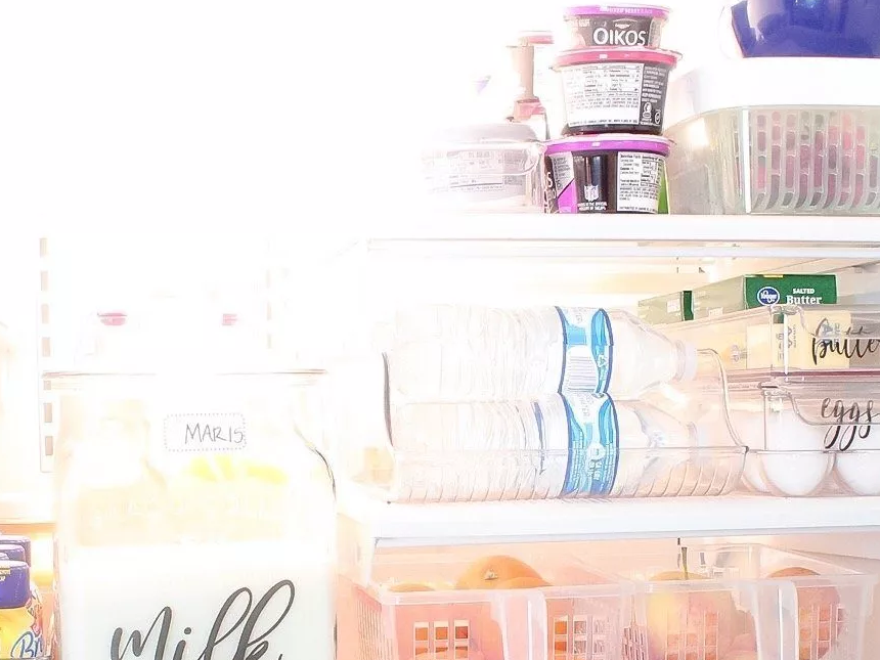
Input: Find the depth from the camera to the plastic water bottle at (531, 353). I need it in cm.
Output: 126
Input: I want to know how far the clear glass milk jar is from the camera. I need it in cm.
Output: 118
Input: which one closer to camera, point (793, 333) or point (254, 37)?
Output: point (793, 333)
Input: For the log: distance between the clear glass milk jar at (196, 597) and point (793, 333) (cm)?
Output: 45
